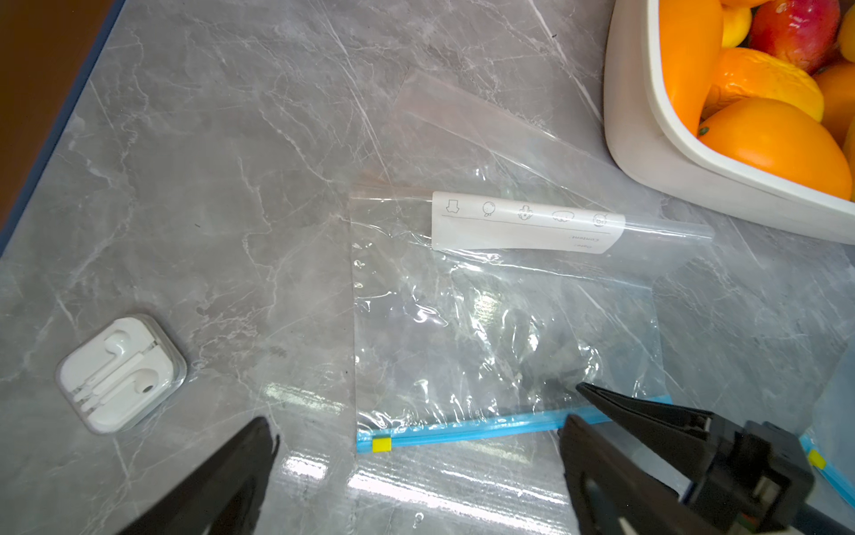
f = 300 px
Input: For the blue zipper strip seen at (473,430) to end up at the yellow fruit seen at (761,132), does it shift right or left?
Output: right
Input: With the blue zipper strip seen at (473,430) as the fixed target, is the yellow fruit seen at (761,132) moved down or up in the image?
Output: down
